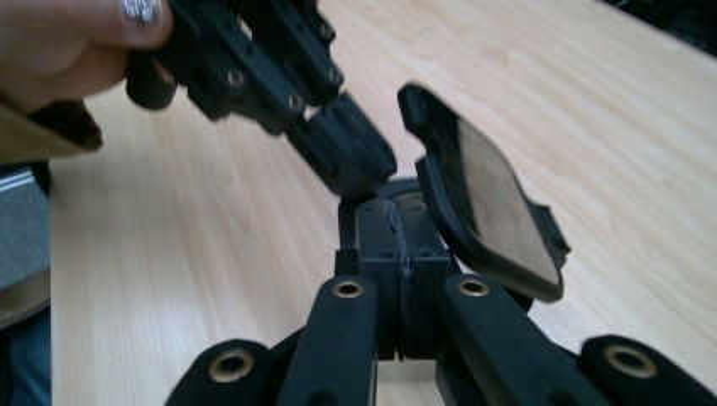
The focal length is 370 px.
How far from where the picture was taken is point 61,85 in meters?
0.150

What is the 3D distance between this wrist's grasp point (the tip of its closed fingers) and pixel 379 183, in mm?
38

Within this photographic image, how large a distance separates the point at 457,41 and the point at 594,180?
0.208m

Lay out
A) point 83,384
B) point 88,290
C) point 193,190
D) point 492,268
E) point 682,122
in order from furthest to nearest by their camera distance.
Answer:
1. point 682,122
2. point 193,190
3. point 88,290
4. point 83,384
5. point 492,268

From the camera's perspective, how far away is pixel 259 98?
136 millimetres

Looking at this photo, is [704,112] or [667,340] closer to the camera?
[667,340]

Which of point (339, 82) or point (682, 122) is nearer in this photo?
point (339, 82)

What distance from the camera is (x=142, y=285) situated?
9.19 inches

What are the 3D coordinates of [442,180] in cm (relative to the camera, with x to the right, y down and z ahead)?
(2.1, -0.6, 9.2)

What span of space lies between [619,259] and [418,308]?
225 mm

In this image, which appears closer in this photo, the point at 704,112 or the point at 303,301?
the point at 303,301

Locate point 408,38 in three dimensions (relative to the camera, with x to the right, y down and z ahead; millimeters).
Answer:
(55, -180, 401)

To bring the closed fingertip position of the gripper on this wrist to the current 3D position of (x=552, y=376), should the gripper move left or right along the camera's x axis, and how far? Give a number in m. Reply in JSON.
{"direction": "right", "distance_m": 0.018}

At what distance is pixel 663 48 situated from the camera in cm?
37.9

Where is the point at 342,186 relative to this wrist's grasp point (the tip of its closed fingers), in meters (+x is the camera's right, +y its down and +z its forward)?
(-0.015, -0.013, 0.037)

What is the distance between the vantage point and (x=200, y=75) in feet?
0.437

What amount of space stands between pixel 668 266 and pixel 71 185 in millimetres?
429

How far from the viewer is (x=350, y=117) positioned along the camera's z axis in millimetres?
149

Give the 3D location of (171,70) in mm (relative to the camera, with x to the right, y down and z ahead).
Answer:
(-69, -49, 135)

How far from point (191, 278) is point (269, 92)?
0.156 meters

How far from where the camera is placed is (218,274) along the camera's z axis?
0.237 meters

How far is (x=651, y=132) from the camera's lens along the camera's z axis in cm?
30.7

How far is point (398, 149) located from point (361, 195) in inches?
6.30

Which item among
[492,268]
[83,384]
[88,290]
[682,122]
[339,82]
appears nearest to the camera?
[492,268]

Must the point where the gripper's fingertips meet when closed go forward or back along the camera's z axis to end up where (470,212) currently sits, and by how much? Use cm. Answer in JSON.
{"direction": "back", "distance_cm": 2.1}

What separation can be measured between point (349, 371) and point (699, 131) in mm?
394

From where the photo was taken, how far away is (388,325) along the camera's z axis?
0.079 metres
